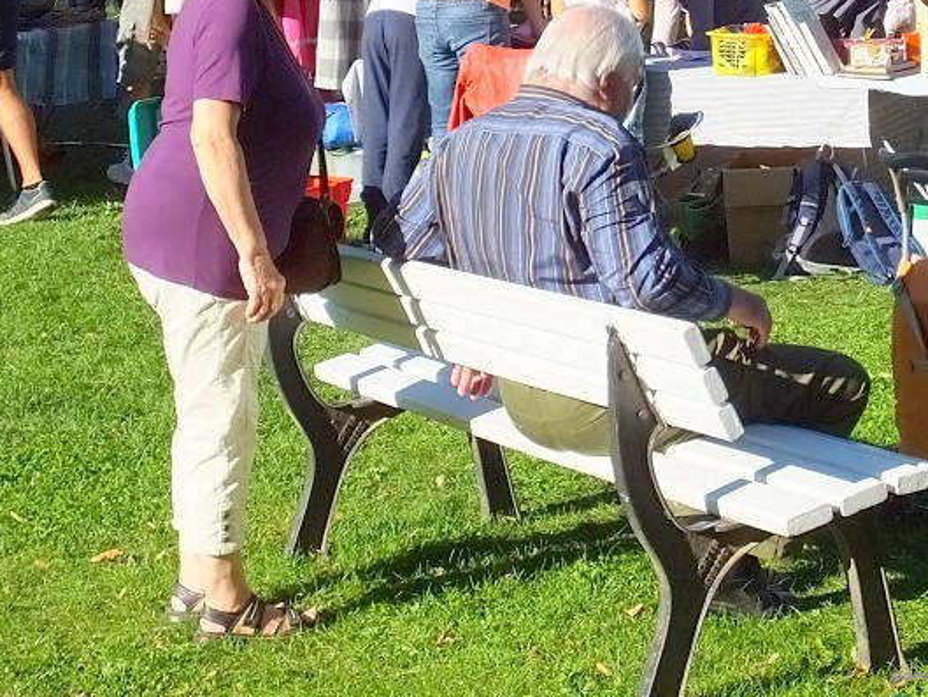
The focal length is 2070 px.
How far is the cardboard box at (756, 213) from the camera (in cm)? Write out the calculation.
Edge pixels: (756, 166), (756, 273)
True size ≈ 40.5 cm
Apparent size = 273 - 166 = 107 px
Depth = focal length · true size / apparent size = 2070 · 40.5 / 107 = 783.5 cm
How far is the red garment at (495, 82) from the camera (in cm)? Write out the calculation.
Edge pixels: (473, 44), (473, 118)
True size ≈ 24.5 cm
Apparent size = 118 - 44 = 74 px
Depth = focal length · true size / apparent size = 2070 · 24.5 / 74 = 685.3 cm
